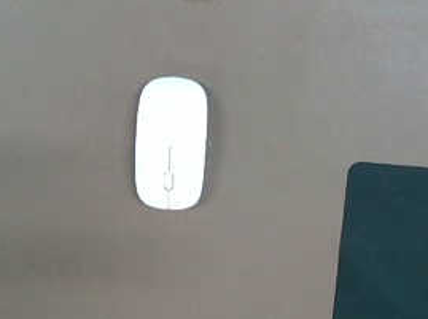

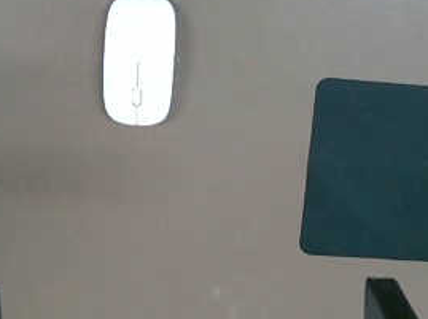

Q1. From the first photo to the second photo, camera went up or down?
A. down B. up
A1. A

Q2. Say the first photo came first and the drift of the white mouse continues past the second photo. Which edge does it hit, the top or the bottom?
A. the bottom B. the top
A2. B

